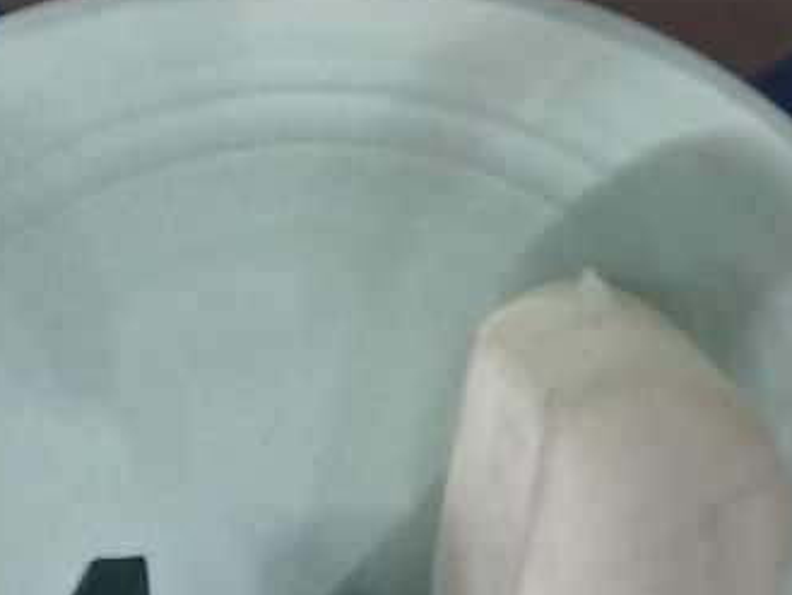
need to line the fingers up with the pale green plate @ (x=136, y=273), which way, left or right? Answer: Left.
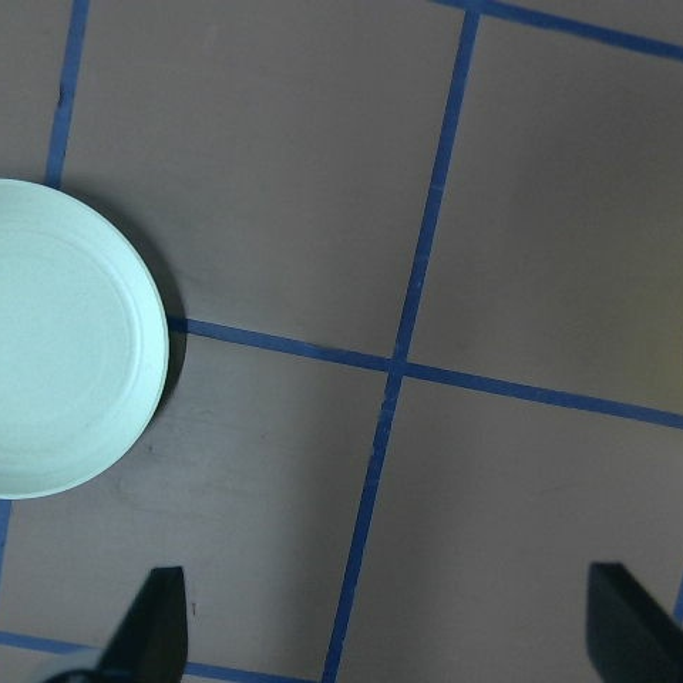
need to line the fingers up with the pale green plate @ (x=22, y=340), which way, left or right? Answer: Left.
